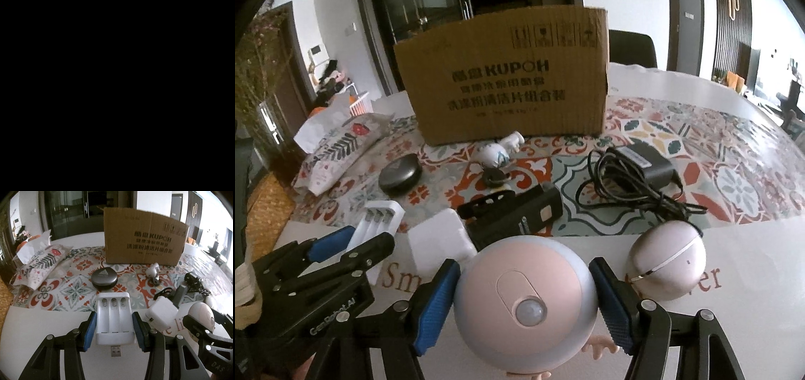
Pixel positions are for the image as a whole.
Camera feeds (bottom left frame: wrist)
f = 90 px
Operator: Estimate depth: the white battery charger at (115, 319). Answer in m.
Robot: 0.111 meters
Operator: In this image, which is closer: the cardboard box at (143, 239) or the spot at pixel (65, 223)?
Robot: The cardboard box at (143, 239)
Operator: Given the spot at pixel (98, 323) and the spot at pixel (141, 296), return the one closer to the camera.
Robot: The spot at pixel (98, 323)
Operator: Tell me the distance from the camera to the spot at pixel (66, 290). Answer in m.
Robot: 0.183 meters
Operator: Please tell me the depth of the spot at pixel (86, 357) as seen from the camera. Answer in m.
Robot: 0.096 meters
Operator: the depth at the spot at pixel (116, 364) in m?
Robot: 0.092 meters
